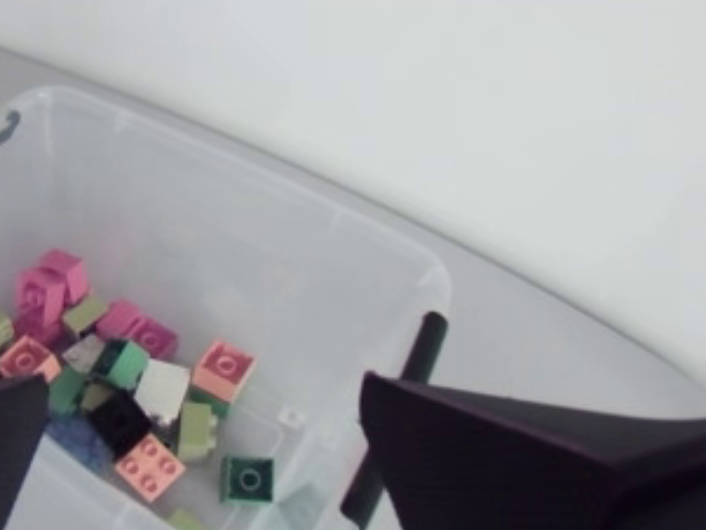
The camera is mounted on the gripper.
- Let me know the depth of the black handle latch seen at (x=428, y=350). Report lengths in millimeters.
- 230 mm
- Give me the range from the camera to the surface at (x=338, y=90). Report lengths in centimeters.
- 52.0 cm
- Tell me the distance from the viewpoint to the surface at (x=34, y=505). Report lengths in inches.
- 10.9 in
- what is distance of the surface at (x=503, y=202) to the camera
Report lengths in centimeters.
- 53.8 cm
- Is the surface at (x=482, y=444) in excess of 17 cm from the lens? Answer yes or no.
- no
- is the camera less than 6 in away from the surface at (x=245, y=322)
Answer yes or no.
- no
